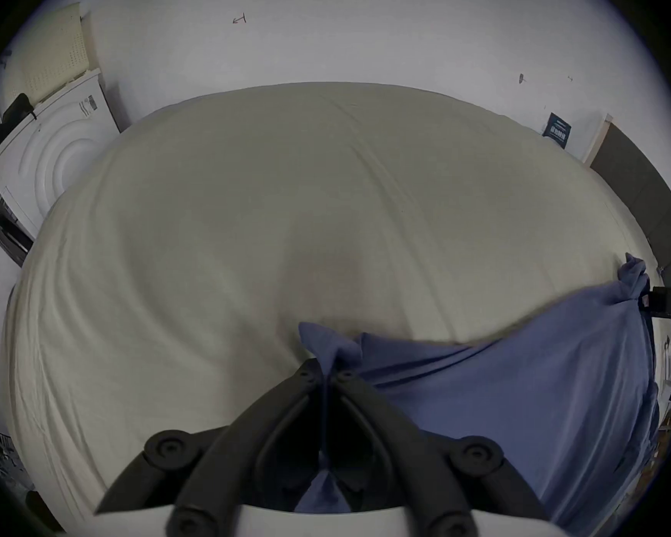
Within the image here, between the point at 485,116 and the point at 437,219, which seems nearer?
the point at 437,219

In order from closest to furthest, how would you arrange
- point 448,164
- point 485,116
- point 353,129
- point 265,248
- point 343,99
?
1. point 265,248
2. point 448,164
3. point 353,129
4. point 343,99
5. point 485,116

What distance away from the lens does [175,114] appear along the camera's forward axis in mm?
404

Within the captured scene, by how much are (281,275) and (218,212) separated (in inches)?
3.43

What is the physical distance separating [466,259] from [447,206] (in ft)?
0.181

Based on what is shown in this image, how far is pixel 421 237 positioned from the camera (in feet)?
0.488

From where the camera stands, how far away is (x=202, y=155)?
222 millimetres

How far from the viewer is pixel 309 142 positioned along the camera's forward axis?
225 millimetres

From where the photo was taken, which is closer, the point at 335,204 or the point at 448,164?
the point at 335,204

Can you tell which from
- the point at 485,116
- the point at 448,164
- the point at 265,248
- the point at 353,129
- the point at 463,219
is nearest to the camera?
the point at 265,248

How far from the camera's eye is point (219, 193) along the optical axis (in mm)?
174

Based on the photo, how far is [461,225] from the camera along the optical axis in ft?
0.517

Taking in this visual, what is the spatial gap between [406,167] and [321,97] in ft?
1.026

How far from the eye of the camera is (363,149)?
21.5 cm

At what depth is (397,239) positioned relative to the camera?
147 mm

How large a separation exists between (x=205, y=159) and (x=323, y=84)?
0.472 m

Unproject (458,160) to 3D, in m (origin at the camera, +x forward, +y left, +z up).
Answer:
(0.220, -0.151, 0.132)

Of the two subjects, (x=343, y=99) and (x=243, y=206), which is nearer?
(x=243, y=206)

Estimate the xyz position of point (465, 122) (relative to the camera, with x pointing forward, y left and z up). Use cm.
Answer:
(33.0, -26.8, 29.6)

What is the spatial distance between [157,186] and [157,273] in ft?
0.463

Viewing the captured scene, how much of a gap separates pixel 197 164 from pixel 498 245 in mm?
325

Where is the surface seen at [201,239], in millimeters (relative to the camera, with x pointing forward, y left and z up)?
(146, 102, 23)

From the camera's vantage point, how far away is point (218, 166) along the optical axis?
0.659 ft
